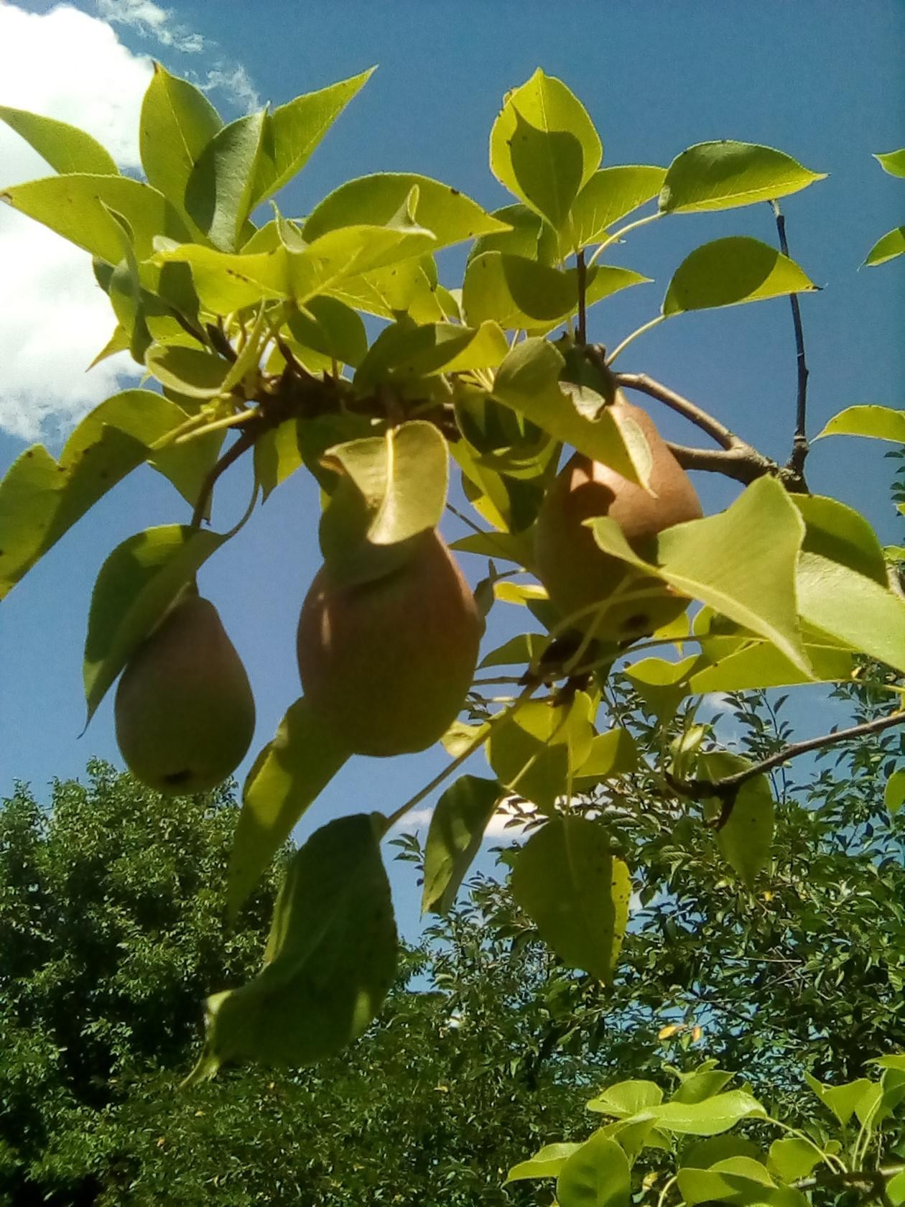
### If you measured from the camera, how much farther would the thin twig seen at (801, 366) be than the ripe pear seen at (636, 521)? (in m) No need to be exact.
0.18

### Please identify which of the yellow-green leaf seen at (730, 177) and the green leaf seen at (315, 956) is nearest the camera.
green leaf

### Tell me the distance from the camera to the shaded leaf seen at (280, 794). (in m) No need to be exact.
0.51

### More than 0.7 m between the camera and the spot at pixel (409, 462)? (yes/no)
no

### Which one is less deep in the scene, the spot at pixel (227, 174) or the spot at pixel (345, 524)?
spot at pixel (345, 524)

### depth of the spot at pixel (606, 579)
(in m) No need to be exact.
0.48

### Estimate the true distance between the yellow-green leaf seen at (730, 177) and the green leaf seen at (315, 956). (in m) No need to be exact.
0.30

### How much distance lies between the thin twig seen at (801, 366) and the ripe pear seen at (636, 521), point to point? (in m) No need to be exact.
0.21

